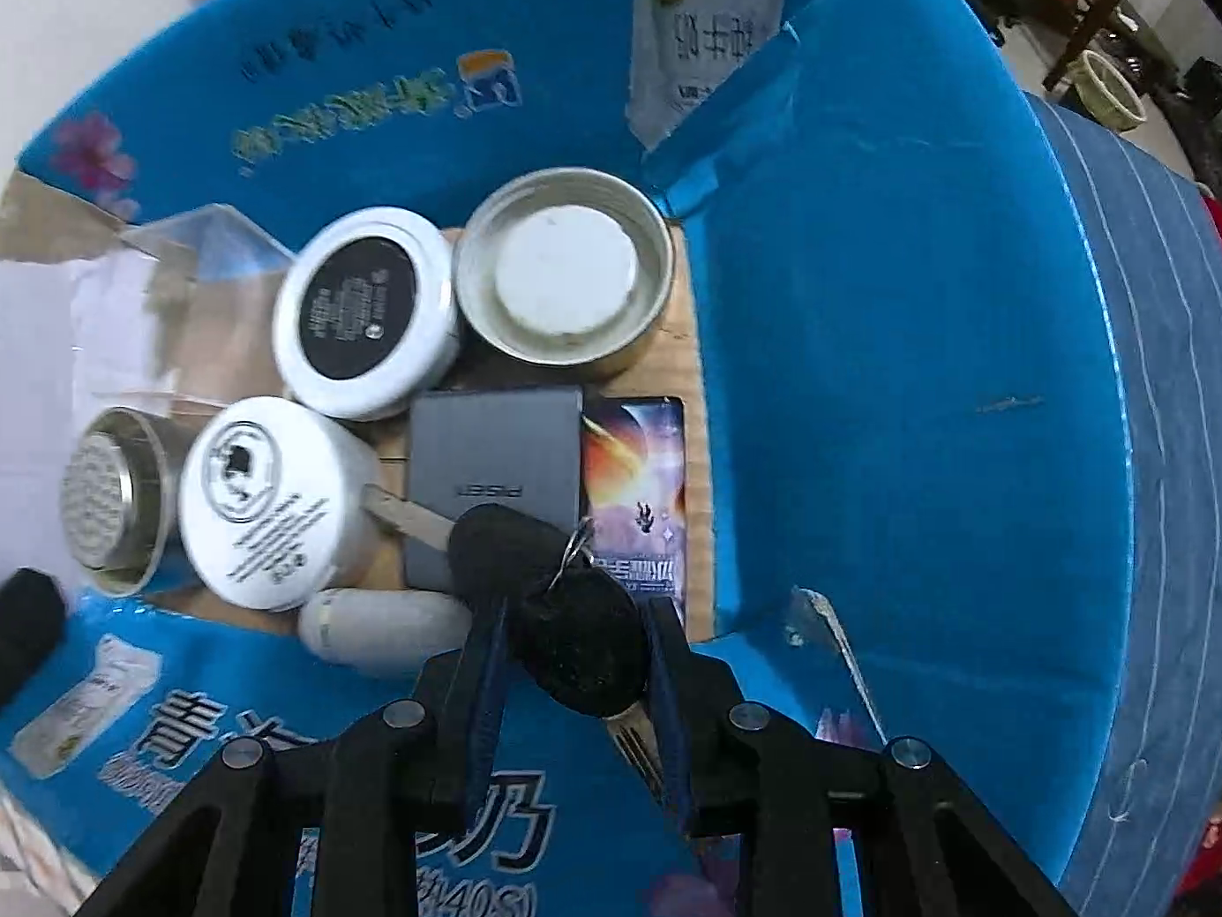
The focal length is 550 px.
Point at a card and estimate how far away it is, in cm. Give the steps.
Location: (635, 480)
Opposite edges: (587, 503), (685, 503)
Span in pixels = 685 - 587 = 98 px
Real span ~ 2.2 cm
Depth = focal length * real span / span in pixels = 550 * 2.2 / 98 = 12.3 cm
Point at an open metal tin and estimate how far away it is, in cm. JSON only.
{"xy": [566, 279], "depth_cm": 14.3}
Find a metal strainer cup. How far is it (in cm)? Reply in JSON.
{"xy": [108, 494], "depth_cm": 12.8}
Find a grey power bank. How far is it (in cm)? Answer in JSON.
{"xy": [495, 454], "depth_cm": 13.6}
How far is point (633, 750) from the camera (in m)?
0.12
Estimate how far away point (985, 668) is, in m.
0.07
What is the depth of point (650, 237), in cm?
13.9
